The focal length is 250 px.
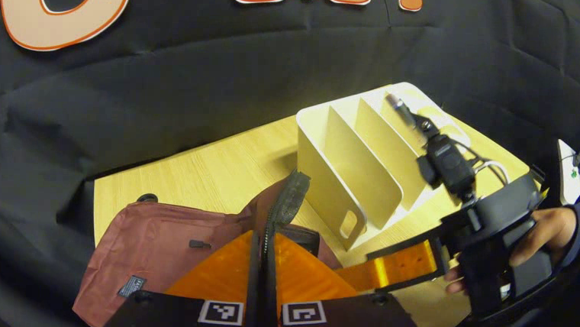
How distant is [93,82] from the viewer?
0.32m

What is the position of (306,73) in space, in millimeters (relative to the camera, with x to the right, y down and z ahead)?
(48, -260, 589)

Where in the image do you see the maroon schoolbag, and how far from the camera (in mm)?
[151,258], 307 mm

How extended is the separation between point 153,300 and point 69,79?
0.47m

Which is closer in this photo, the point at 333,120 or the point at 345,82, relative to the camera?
the point at 333,120

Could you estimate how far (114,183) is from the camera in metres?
0.52

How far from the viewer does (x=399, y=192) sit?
0.38 meters

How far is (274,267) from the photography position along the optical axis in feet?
0.35

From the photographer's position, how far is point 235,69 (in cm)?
47.1

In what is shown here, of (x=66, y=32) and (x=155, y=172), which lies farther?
(x=155, y=172)

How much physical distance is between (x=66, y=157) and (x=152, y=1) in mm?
446

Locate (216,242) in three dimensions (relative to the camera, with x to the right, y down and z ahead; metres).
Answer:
(-0.110, 0.143, 0.352)

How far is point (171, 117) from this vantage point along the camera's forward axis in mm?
488

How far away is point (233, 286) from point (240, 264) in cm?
1.9

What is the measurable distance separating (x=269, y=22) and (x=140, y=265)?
21.70 inches

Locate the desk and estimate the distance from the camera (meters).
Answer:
[220,178], 0.566 meters

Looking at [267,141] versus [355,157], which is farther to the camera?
[267,141]

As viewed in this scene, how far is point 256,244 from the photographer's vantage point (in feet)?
0.42

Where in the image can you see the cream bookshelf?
(372, 155)

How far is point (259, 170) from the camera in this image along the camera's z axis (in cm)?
58.8
